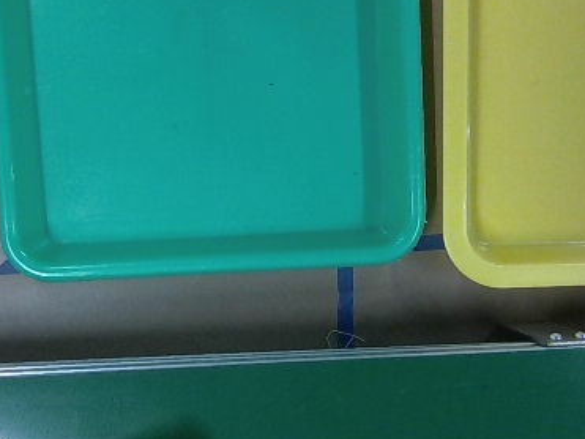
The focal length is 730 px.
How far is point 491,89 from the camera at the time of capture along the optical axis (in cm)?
46.3

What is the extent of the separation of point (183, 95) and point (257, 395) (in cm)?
18.6

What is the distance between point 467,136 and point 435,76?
4.5 centimetres

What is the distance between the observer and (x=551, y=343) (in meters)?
0.403

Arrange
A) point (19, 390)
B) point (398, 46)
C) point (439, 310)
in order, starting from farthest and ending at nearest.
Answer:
point (439, 310) > point (398, 46) > point (19, 390)

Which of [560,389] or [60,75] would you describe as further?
[60,75]

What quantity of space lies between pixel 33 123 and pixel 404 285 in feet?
0.816

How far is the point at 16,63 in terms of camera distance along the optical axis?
43.2 cm

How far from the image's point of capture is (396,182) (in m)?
0.449

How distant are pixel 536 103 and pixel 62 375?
0.325m

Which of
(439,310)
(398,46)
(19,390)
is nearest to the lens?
(19,390)

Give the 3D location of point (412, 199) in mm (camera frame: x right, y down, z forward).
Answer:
(71, -11, 441)

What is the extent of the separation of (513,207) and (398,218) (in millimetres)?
78

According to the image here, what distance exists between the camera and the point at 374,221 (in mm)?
460

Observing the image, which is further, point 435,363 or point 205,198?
point 205,198

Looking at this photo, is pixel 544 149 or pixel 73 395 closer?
pixel 73 395

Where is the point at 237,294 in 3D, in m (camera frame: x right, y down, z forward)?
(-0.035, 0.047, 0.460)

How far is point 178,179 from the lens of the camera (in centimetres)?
45.2

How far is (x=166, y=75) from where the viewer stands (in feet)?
1.475

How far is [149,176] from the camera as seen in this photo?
0.451 meters

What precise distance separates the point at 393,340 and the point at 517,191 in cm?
12.2

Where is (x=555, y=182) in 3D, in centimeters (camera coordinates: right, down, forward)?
(16.5, -2.3, 47.0)

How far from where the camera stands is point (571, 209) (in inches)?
18.55
